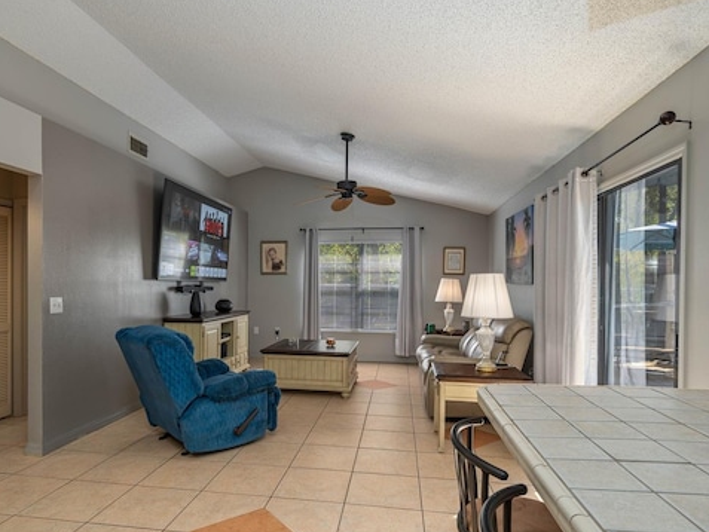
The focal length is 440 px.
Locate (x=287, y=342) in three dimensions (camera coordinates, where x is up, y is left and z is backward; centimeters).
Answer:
(-97, 86, -555)

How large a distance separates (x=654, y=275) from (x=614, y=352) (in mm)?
805

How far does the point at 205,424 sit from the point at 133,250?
6.91 feet

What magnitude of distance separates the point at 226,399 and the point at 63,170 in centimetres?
221

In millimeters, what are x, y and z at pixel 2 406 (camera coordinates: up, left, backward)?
(-1310, 3288, -3904)

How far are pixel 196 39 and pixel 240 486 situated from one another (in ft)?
9.82

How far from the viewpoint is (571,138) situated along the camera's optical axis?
3647 mm

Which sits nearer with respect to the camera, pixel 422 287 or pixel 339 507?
pixel 339 507

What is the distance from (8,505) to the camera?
92.8 inches

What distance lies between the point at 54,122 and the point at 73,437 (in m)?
2.49

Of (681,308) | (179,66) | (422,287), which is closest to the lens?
(681,308)

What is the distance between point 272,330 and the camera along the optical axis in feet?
24.3

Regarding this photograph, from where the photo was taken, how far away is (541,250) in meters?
4.26

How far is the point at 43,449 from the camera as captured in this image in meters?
3.10

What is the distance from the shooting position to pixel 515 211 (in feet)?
18.6

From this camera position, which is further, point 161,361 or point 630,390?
point 161,361

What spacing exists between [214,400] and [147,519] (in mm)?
980

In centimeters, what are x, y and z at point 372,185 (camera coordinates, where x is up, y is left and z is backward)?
(120, -25, -675)

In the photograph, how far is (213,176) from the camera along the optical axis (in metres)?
6.53

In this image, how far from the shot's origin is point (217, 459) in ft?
10.2

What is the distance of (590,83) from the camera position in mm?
2705

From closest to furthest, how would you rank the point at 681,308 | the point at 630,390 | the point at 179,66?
the point at 630,390 → the point at 681,308 → the point at 179,66

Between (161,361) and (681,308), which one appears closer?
(681,308)
